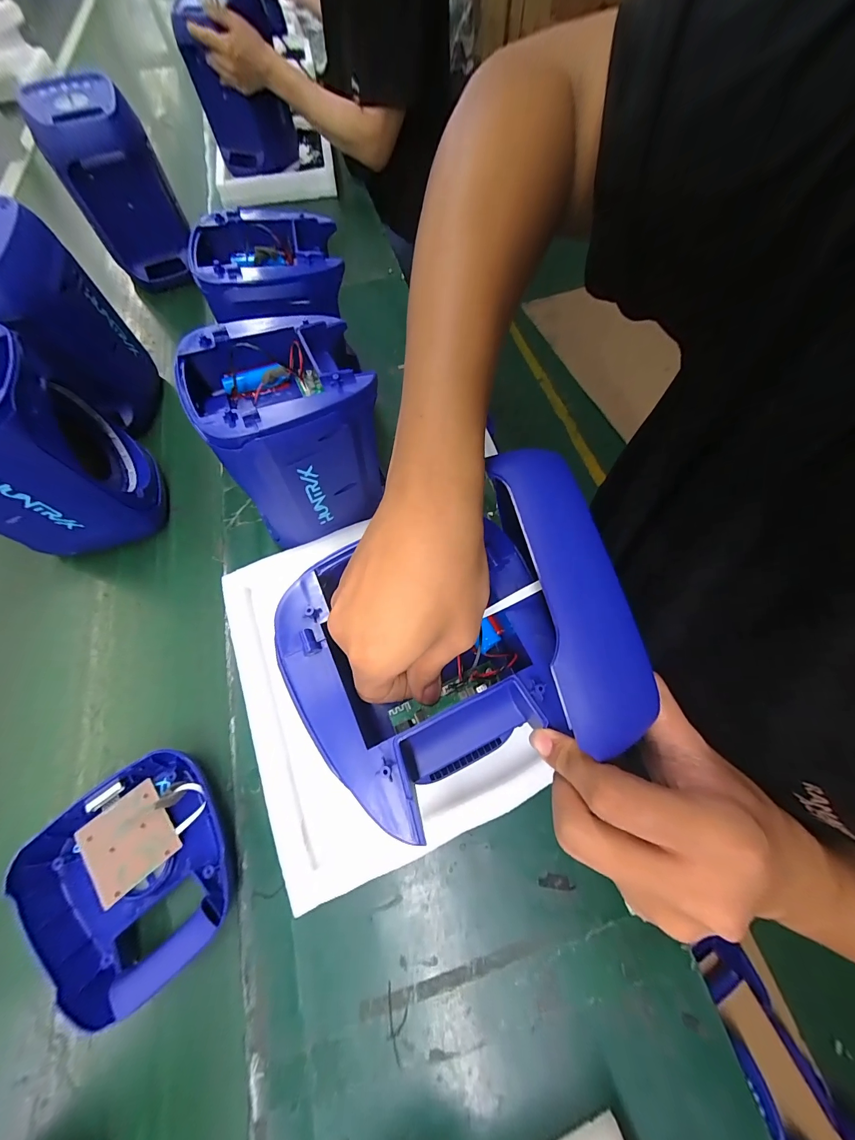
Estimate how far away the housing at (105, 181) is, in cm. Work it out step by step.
Opposite edges: (51, 77), (188, 282)
Real size ≈ 48.5 cm
Apparent size = √((188 - 51)² + (282 - 77)²) = 247 px
Focal length ≈ 360 px
Distance from the camera = focal length × real size / apparent size = 360 × 48.5 / 247 = 70.7 cm
